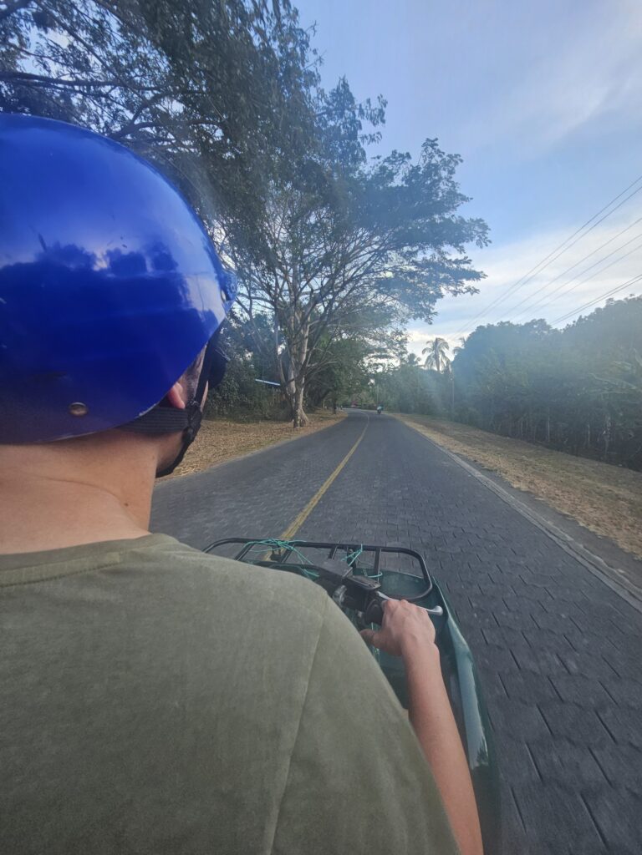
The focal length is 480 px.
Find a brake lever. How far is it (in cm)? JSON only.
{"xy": [379, 609], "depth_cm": 67.1}
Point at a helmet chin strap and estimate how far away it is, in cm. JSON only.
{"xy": [176, 416], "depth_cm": 52.3}
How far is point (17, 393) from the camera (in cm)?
45.3
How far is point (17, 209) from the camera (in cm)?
45.4
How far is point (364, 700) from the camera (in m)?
0.391
